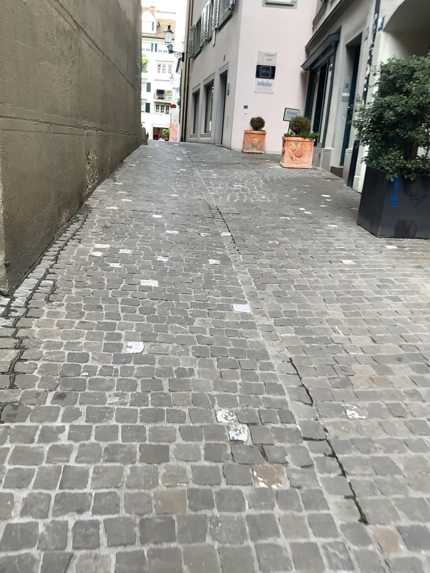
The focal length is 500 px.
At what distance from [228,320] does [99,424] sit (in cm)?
116

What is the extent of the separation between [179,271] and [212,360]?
1216 mm

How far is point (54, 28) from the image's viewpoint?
3.73 metres

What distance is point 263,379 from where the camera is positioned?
236 cm

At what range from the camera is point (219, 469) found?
5.79 ft

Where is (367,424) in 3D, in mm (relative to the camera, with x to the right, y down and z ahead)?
(638, 576, 2091)

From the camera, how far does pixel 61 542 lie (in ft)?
4.66

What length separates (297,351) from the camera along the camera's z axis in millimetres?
2632

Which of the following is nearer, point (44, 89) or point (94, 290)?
point (94, 290)

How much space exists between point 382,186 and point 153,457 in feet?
12.5

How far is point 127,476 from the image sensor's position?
1.69 m

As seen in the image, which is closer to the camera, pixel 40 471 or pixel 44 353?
pixel 40 471

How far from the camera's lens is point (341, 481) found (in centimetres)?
179

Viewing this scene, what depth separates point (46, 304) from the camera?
280 cm

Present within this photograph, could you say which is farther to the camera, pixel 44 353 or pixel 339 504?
pixel 44 353

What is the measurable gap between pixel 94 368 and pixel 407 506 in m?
1.38

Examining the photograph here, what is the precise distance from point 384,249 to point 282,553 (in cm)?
331

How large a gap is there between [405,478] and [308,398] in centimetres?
55

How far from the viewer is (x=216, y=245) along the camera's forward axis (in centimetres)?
424

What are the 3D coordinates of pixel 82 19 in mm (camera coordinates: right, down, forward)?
(-1295, -2615, 4891)

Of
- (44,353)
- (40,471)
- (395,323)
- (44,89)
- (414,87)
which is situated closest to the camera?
(40,471)

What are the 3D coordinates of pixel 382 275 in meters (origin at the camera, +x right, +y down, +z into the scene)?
(1.24, -0.08, 3.70)

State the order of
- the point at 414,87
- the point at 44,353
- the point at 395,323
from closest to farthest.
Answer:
the point at 44,353 → the point at 395,323 → the point at 414,87
